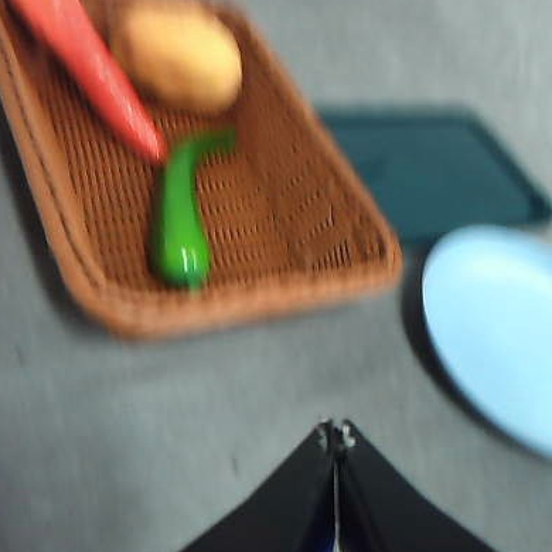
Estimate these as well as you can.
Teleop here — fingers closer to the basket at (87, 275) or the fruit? the basket
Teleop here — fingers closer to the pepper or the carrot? the pepper
